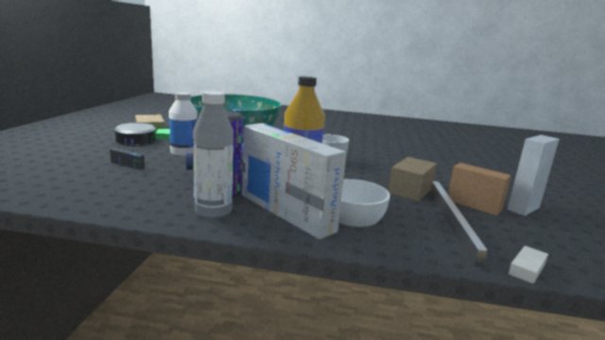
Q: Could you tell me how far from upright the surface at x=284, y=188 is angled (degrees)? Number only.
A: 0
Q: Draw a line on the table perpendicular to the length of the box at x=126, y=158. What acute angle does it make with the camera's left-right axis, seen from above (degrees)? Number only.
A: 68
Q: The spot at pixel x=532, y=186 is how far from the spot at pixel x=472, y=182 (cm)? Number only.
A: 9.2
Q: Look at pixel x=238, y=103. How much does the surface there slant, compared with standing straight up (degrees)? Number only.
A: 17
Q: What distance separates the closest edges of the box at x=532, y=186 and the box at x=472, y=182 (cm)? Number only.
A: 1.3
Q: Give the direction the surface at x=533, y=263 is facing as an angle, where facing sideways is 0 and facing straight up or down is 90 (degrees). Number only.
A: 89
